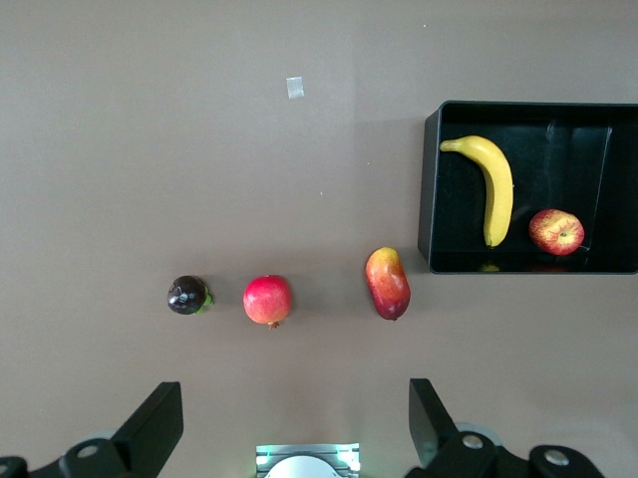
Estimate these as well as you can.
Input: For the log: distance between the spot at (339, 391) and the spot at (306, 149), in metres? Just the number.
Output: 0.435
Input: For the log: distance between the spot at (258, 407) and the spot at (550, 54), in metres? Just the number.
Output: 0.771
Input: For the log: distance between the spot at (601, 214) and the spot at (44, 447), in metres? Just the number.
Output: 1.080
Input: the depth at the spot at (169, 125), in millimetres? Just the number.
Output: 603
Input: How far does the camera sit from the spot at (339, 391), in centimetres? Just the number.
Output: 70.8
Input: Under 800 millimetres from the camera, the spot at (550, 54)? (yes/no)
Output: yes
